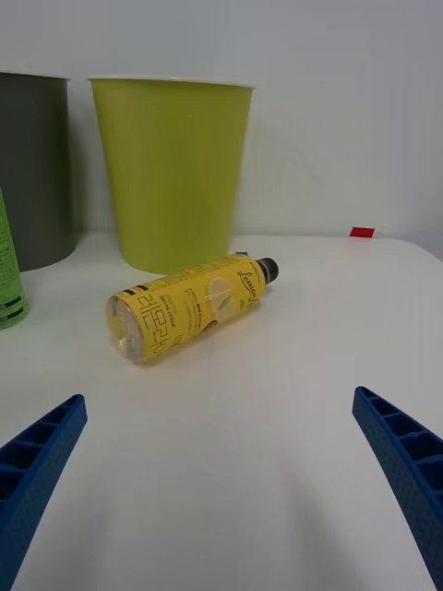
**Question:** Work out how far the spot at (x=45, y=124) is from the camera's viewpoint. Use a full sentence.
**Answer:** In this image, the depth of the spot at (x=45, y=124) is roughly 41.8 cm.

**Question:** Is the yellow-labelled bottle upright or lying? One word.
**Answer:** lying

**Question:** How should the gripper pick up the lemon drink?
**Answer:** grip across its middle, gently

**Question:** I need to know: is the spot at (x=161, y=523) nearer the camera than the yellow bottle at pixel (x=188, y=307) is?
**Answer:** yes

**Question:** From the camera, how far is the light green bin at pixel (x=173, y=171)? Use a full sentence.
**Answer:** The picture puts the light green bin at pixel (x=173, y=171) at a depth of 41.4 cm.

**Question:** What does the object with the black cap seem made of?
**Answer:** clear plastic

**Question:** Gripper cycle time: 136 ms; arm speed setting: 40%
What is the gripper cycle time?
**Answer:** 136 ms

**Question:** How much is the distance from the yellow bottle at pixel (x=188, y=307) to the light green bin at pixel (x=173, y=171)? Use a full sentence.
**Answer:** The actual distance between the yellow bottle at pixel (x=188, y=307) and the light green bin at pixel (x=173, y=171) is close to 18.2 cm.

